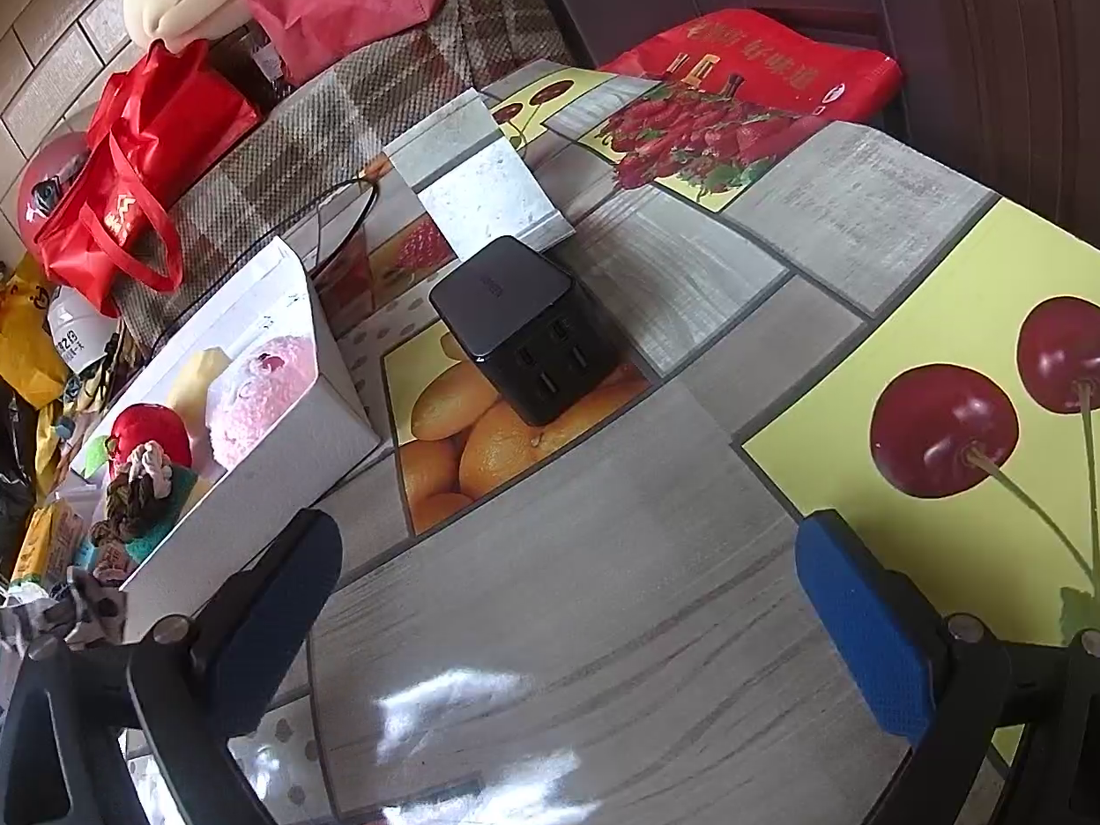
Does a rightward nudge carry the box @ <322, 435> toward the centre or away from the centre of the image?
Toward the centre
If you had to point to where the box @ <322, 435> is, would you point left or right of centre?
Left
